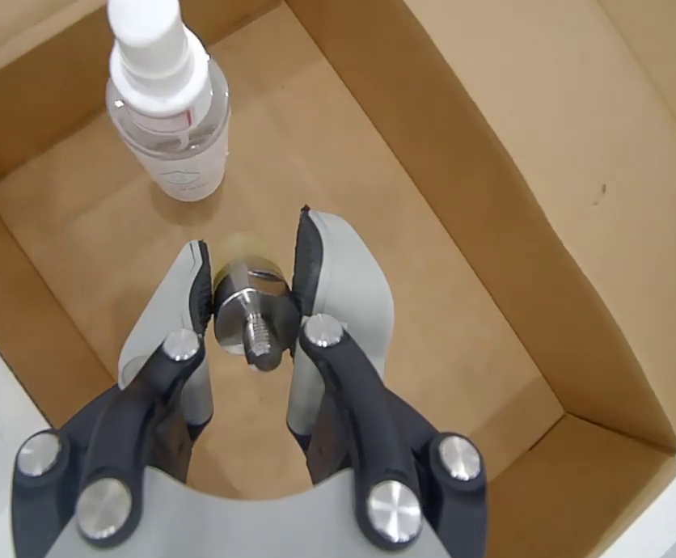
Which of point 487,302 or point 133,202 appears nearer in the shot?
point 133,202

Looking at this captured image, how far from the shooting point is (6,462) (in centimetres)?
18.0

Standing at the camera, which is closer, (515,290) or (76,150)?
(76,150)

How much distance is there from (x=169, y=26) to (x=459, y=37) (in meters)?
0.149

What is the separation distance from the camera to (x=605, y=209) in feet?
0.689

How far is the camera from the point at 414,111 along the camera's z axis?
200mm

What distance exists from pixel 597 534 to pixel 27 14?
0.337m

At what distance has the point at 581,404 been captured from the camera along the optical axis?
255 mm

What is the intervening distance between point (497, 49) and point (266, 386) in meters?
0.208

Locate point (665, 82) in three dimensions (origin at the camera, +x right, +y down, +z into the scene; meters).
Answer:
(0.235, -0.139, 0.290)

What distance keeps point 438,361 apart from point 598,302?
8.7 centimetres

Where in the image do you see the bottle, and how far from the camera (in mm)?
(171, 116), 97 mm

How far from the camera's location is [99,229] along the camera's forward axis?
0.186 m

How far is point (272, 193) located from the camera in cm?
21.3

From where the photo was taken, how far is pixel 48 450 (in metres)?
0.064

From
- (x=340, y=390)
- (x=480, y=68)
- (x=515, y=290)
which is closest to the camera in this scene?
(x=340, y=390)

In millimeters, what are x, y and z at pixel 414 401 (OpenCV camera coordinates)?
(42, 71, 242)

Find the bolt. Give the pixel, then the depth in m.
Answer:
(255, 320), 0.101 m

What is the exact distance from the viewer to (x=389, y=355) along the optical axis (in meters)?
0.236
